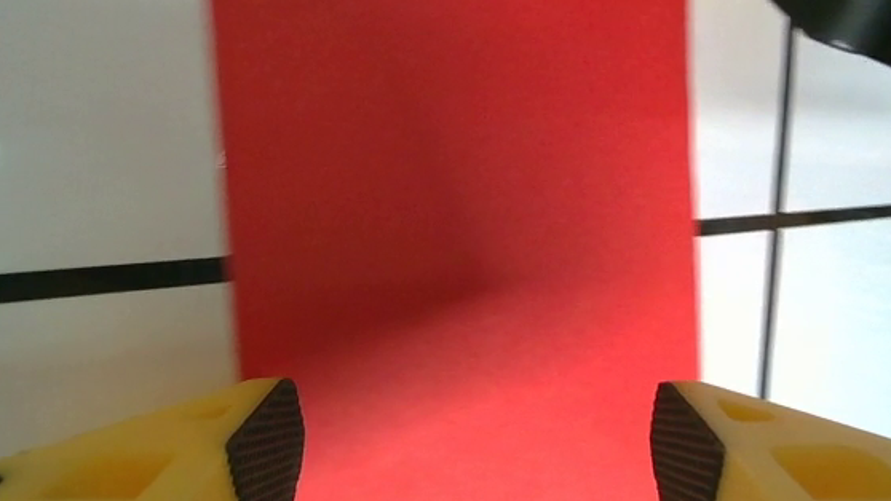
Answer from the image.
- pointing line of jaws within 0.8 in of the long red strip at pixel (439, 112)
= Nope
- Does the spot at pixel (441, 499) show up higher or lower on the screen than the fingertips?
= Lower
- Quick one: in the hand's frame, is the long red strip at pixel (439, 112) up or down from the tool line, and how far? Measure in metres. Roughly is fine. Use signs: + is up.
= 0.03
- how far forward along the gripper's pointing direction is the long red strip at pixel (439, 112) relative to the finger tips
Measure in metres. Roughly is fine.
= 0.03
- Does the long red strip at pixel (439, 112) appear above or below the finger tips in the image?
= Above
